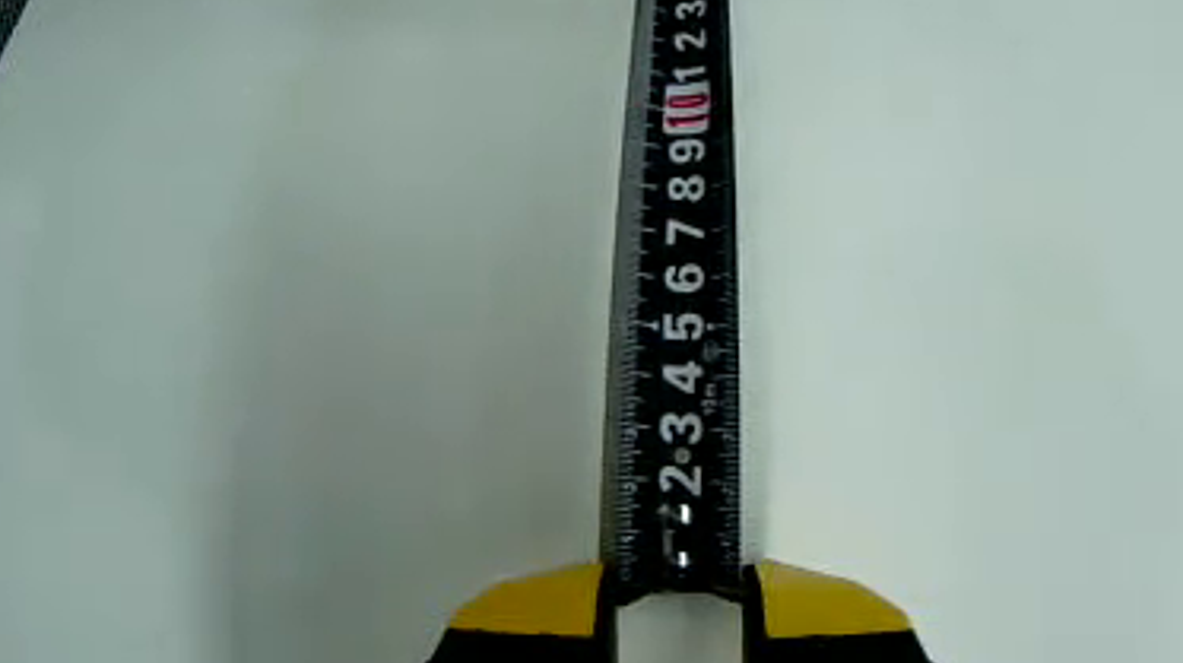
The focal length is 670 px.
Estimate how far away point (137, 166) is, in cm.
14.7
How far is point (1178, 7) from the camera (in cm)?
19.4
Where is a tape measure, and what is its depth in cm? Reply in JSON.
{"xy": [673, 347], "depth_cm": 12.5}
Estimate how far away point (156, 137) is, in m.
0.150
